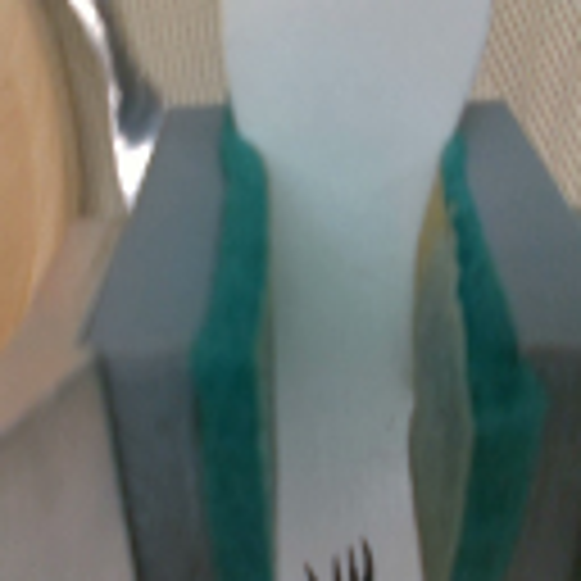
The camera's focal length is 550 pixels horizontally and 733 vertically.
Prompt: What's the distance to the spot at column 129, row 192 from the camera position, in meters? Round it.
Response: In this image, the depth of the spot at column 129, row 192 is roughly 0.16 m.

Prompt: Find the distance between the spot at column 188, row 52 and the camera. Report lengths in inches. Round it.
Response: Seen from the camera, the spot at column 188, row 52 lies at a depth of 6 in.

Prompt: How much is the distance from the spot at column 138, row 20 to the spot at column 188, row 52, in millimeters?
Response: The 3D distance between the spot at column 138, row 20 and the spot at column 188, row 52 comes to 15 mm.

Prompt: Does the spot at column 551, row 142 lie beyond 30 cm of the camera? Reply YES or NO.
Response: NO.

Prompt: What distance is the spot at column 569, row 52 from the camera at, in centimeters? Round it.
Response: In this image, the depth of the spot at column 569, row 52 is roughly 15 cm.

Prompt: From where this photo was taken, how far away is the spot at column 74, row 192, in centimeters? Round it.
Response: The range from the camera to the spot at column 74, row 192 is 16 cm.

